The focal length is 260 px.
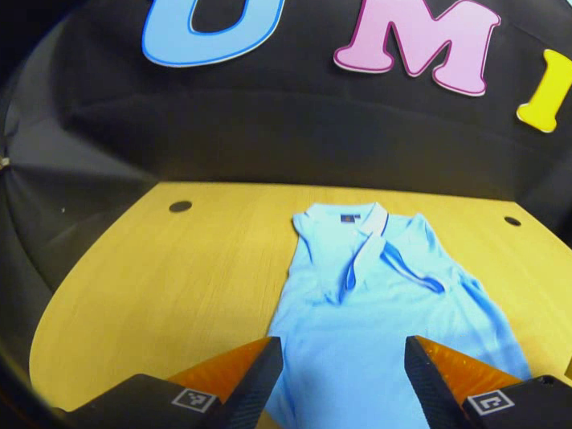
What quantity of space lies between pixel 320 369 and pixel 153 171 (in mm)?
605

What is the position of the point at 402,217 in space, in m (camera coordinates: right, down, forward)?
(0.227, 0.005, 0.471)

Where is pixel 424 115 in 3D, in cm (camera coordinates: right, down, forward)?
(27.0, -24.0, 44.3)

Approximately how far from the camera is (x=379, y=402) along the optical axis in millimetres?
172

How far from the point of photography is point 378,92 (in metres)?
0.42

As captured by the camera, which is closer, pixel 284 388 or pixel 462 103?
pixel 284 388

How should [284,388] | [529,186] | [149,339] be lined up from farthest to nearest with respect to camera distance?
[529,186] > [149,339] > [284,388]

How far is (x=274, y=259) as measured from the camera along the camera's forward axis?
0.38 m

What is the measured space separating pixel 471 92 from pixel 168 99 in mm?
632

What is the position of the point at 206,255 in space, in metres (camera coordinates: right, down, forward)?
(-0.126, 0.068, 0.385)

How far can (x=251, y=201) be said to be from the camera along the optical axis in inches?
21.25

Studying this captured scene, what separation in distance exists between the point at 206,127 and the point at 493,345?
2.104ft

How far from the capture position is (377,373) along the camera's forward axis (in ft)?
0.67

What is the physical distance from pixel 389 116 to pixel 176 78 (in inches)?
17.51

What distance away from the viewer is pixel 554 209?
492 mm

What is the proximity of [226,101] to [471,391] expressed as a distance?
1.817ft

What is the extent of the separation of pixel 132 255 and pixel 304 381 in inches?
13.37

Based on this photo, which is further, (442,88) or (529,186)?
(529,186)

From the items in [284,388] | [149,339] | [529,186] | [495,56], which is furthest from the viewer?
[529,186]

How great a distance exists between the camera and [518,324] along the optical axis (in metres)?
0.21

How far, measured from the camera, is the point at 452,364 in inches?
3.30

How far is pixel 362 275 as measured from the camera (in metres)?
0.33
